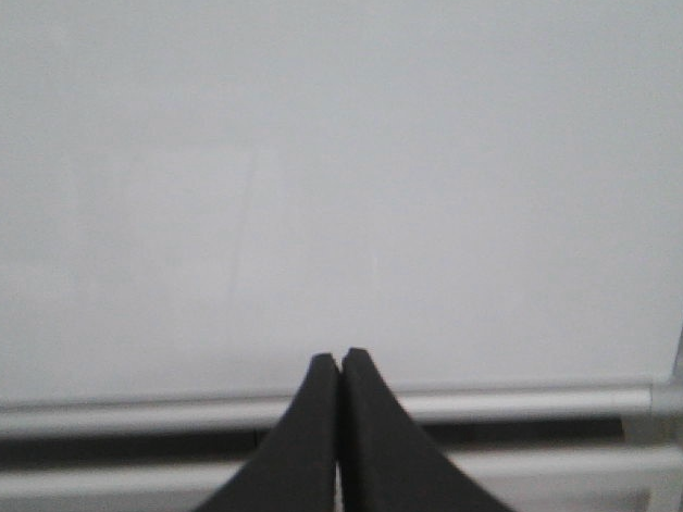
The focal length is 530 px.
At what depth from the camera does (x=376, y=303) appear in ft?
0.93

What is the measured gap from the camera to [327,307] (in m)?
0.28

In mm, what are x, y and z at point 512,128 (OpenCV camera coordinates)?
(81, -60, 251)

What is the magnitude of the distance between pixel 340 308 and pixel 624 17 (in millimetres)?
188

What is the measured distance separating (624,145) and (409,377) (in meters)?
0.16

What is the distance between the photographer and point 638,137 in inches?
10.07

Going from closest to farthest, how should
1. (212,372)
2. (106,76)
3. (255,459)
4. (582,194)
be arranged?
(255,459) → (106,76) → (582,194) → (212,372)

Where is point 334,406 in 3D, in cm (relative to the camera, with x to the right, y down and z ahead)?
(-0.1, 2.5, 9.0)

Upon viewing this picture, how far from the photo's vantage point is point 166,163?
25.0 centimetres

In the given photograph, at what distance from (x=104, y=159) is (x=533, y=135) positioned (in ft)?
0.66

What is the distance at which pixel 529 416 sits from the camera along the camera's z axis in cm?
30.5

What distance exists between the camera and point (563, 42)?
23.7 cm

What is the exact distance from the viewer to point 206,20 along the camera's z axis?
0.23m

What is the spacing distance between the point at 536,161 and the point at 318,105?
10.9 cm

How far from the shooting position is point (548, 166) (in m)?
0.26

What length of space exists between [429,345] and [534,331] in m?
0.06

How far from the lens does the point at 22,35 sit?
227mm

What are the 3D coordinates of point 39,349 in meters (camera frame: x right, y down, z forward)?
(-0.159, 0.049, 0.284)

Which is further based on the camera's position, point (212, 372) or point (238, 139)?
point (212, 372)

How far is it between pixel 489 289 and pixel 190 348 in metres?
0.16

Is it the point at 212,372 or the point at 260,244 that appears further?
the point at 212,372

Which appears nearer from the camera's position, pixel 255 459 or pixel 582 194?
pixel 255 459

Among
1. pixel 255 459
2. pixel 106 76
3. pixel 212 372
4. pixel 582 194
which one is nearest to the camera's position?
pixel 255 459
